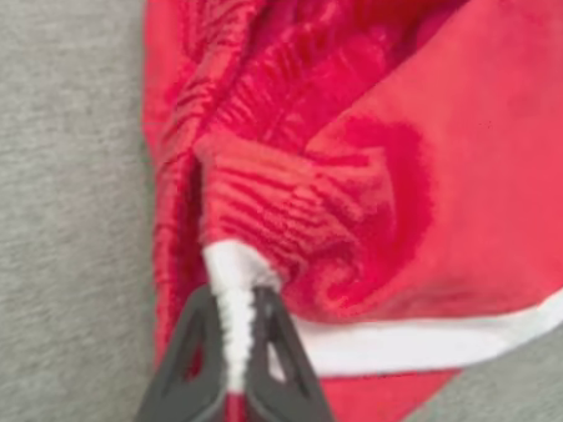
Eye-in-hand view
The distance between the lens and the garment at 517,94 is 17.3 cm.
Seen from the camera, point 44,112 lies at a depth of 13.5 cm.
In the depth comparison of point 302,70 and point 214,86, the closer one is point 214,86.
